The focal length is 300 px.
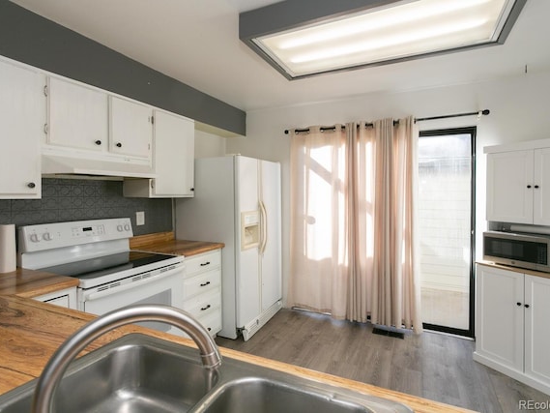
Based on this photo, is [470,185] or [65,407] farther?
[470,185]

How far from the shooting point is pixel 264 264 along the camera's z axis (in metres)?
3.40

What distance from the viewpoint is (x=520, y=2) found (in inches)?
60.1

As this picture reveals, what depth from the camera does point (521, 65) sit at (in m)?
2.54

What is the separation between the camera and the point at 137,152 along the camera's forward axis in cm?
244

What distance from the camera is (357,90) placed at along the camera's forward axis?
10.5ft

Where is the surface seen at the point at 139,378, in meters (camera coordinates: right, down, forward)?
(-0.41, 0.52, 0.91)

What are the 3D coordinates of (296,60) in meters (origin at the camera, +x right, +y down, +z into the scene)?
(0.16, -1.11, 2.27)

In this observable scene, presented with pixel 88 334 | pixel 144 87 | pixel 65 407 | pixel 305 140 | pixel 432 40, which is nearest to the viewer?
pixel 88 334

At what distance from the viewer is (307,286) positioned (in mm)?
3589

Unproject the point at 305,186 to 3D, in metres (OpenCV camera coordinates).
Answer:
(0.36, -0.24, 3.54)

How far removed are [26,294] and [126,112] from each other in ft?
4.77

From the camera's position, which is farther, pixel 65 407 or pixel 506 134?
pixel 506 134

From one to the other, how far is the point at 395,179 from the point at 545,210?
1.19m

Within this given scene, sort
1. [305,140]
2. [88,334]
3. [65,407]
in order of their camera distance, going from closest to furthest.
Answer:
[88,334] → [65,407] → [305,140]

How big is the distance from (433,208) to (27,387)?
3372 mm

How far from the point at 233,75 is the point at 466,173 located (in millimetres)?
2496

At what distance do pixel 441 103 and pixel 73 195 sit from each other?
347 centimetres

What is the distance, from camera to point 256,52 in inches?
81.1

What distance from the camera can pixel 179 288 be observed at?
8.09 feet

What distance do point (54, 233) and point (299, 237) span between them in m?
2.40

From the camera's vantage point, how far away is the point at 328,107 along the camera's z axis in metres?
3.54
